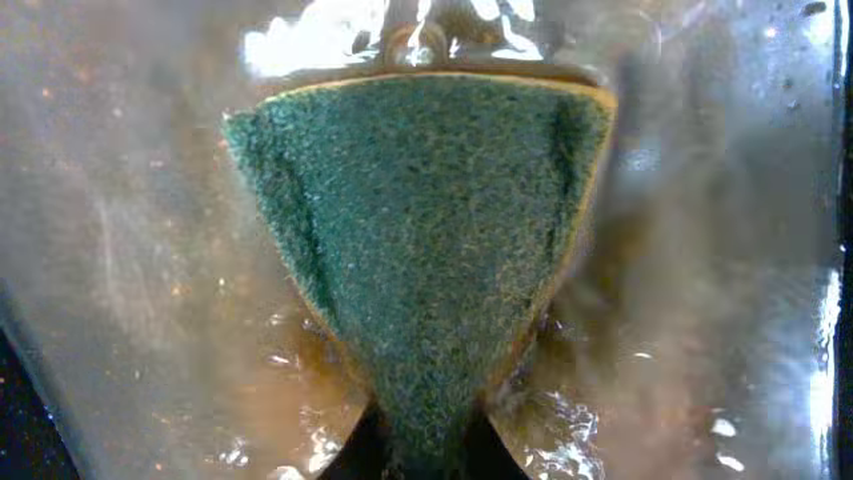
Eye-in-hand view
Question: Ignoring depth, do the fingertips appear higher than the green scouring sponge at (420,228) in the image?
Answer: no

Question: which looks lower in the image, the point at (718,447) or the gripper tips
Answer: the point at (718,447)

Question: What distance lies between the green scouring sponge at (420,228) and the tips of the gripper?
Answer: 0.038 m

